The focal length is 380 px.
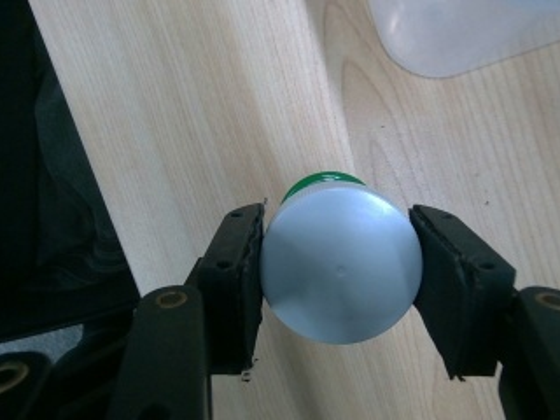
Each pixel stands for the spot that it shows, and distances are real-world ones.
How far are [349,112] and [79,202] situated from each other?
0.219 meters

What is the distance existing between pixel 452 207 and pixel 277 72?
105 mm

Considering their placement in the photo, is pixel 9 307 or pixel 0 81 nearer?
pixel 0 81

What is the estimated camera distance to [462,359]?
0.072 meters

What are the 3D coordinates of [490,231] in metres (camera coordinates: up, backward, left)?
(-0.010, -0.175, -0.101)

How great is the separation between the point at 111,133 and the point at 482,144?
0.178m

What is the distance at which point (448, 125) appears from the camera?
173 millimetres

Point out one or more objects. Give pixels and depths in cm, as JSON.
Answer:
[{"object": "small bottle", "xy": [340, 266], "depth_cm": 8.7}]

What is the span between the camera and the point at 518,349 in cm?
6.3

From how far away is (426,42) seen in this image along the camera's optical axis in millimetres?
170

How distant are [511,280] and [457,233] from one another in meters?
0.017

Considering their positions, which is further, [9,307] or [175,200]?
[9,307]

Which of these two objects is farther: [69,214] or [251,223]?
[69,214]

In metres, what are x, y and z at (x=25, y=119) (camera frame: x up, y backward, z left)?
(0.062, -0.269, 0.173)

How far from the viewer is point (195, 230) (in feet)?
0.624

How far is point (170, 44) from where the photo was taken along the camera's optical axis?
18.3 centimetres

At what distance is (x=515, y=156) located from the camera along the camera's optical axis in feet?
0.561

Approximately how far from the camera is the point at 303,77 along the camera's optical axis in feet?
0.583
